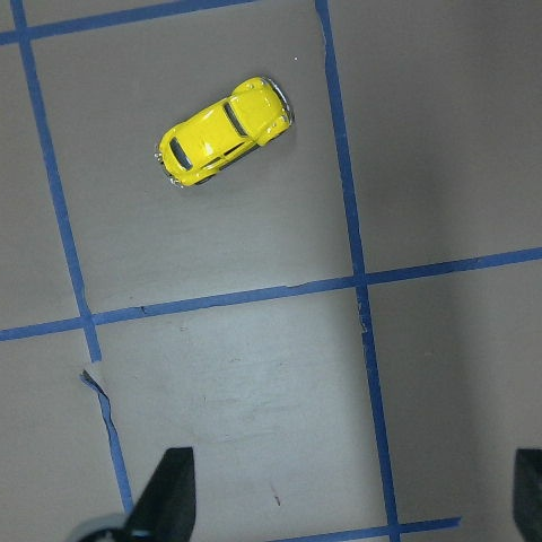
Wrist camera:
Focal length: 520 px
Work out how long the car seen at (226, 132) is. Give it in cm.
11.1 cm.
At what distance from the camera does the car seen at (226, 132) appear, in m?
0.396 m.
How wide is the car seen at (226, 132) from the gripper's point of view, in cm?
4.4 cm.
